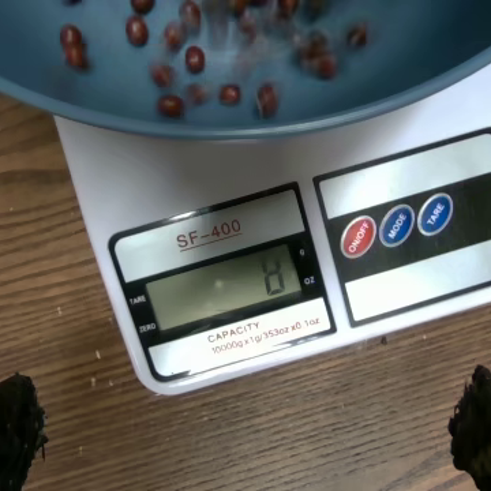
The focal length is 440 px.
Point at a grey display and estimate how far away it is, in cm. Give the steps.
Location: (199, 293)
Edges: (153, 307), (293, 267)
Size in the image = sqrt((293 - 153)^2 + (307 - 267)^2) = 146 px
Real size ≈ 5.1 cm
Distance from the camera = focal length * real size / size in the image = 440 * 5.1 / 146 = 15.4 cm
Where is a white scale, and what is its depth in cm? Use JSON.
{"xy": [298, 244], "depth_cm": 15.6}
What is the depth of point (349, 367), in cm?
17.7
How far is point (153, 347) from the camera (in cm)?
15.8
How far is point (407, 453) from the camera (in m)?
0.179
